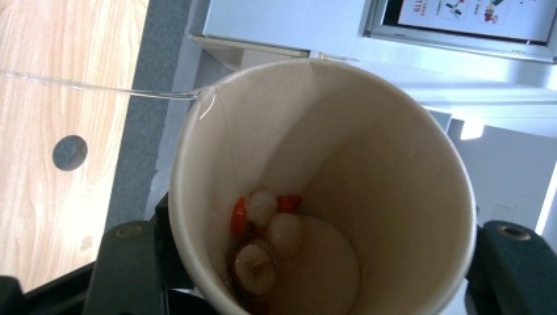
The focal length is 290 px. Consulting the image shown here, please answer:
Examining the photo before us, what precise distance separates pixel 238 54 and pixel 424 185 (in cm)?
173.1

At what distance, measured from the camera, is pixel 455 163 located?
3.05 inches

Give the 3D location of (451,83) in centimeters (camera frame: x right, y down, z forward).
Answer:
(88.7, -38.2, 144.1)

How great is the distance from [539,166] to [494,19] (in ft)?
3.94

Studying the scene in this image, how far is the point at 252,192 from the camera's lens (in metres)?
0.13

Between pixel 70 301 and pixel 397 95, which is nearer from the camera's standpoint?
pixel 70 301

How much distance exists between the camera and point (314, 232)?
0.15 m

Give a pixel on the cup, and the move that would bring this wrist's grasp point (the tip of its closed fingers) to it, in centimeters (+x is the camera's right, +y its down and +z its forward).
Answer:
(386, 158), offset (3.1, -0.8, -0.9)

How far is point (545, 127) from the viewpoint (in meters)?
1.77

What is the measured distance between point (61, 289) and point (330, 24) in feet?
5.05

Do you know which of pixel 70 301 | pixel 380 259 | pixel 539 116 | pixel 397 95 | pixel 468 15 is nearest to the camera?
pixel 70 301

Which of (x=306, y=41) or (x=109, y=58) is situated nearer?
(x=109, y=58)

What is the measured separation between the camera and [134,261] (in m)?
0.06

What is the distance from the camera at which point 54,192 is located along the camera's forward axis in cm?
37.3

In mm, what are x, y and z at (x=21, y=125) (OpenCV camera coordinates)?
(-286, -37, 317)

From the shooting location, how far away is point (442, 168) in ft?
0.27

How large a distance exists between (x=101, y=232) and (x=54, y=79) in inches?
10.10

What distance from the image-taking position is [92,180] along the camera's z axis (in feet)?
1.40
